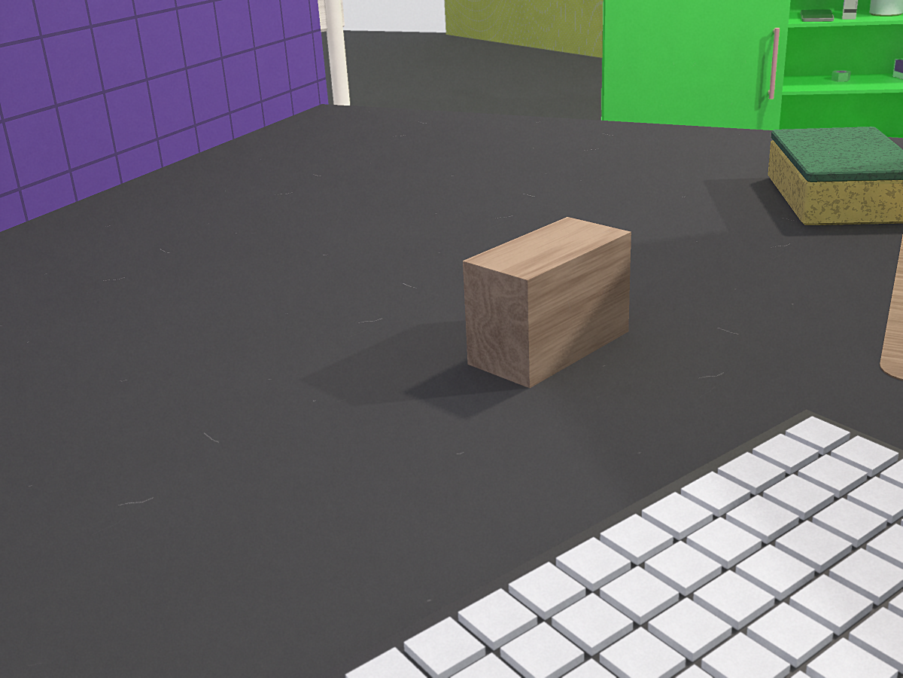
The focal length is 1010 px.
3D dist the block located at (546, 299) to the surface at (390, 48) (inches) = 197.5
camera-to-surface at (512, 635) distance (inches) = 11.1
the surface at (792, 504)/the block located at (546, 299) farther from lens = block located at (546, 299)
direct distance the sponge located at (838, 175)–the surface at (880, 106) (inches) = 86.4
